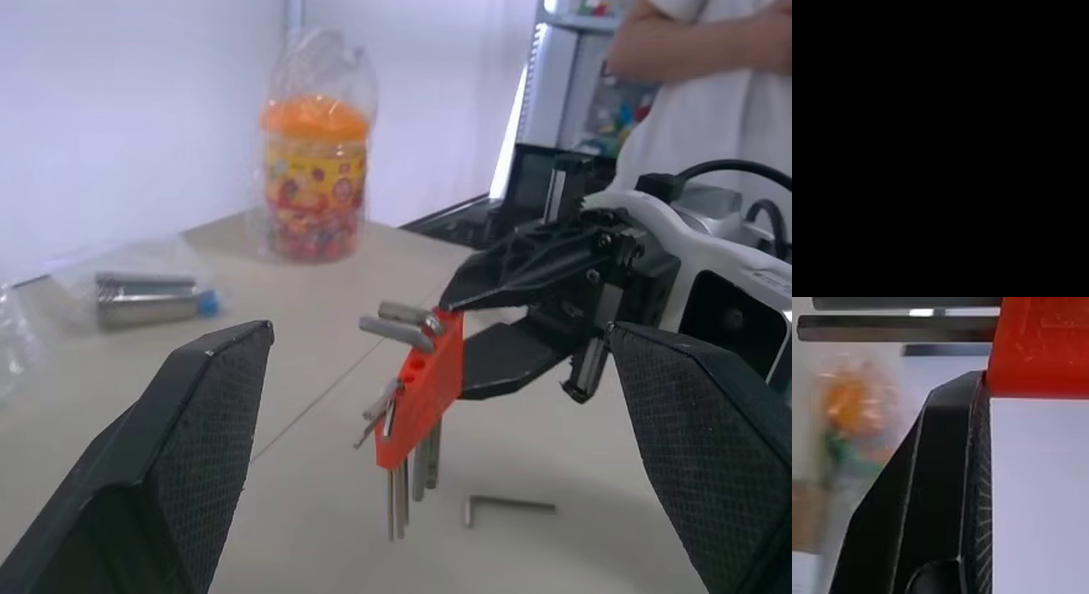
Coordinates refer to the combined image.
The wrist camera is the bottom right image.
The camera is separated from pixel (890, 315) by 13.2 cm.
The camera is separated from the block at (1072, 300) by 11.1 cm.
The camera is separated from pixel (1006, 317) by 10.9 cm.
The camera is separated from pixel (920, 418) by 8.1 cm.
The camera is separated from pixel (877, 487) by 7.3 cm.
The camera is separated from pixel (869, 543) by 6.7 cm.
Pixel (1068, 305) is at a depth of 11.0 cm.
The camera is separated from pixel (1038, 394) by 10.0 cm.
